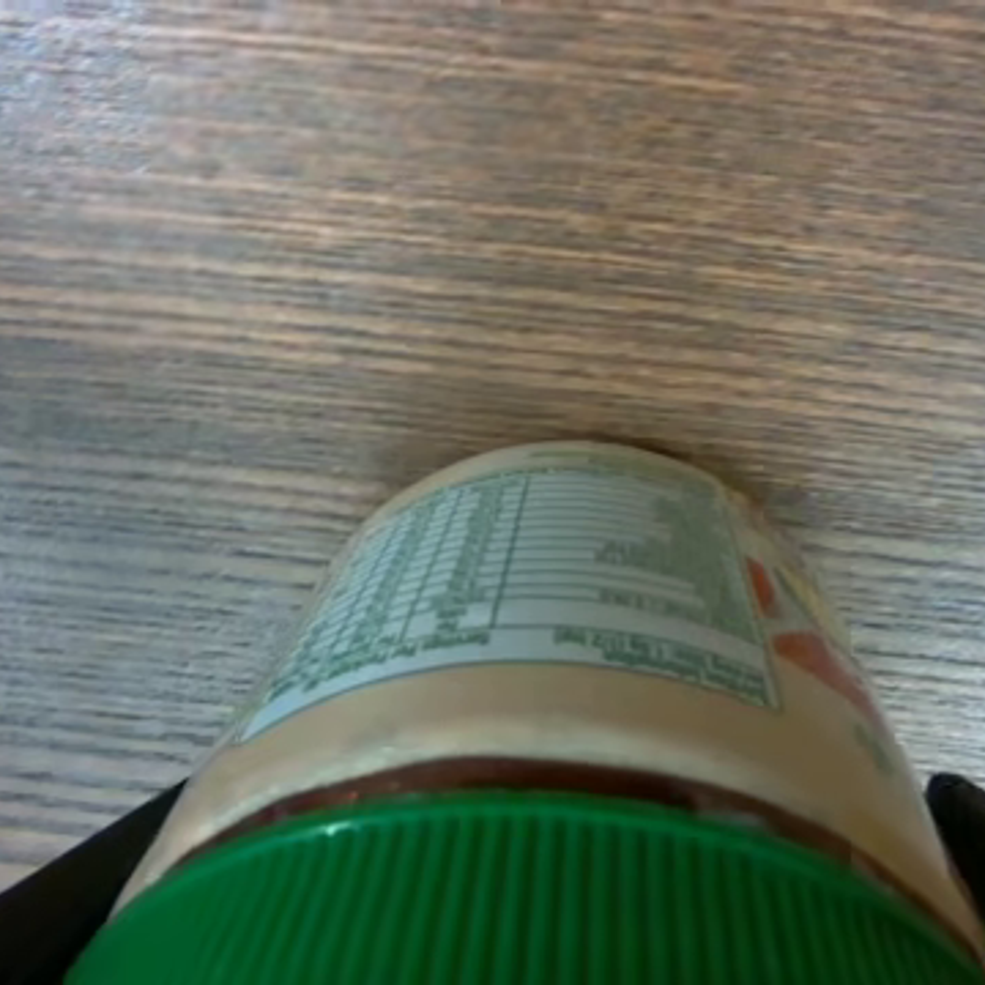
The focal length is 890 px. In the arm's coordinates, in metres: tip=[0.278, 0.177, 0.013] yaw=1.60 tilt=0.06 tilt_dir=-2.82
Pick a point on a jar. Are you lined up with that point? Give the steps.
Jar: pixel (532, 630)
Going straight down, the gripper lands at: (582, 679)
Gap right in the image ~ -0.004 m
Gap up in the image ~ 0.032 m
Image right, in the arm's axes = (cos(yaw), sin(yaw)) = (cos(1.60), sin(1.60)) = (-0.029, 1.000)
Image up, in the arm's axes = (-sin(yaw), cos(yaw)) = (-1.000, -0.029)
Move = gap right * image right + gap up * image up = -0.004 * (-0.029, 1.000) + 0.032 * (-1.000, -0.029) = (-0.032, -0.005) m
Goal = tip + move = (0.278, 0.177) + (-0.032, -0.005) = (0.246, 0.172) m
Length of the move = sqrt((-0.032)**2 + (-0.005)**2) = 0.032 m
Lined up (within 0.02 m)? 0.032 >= 0.02, so no
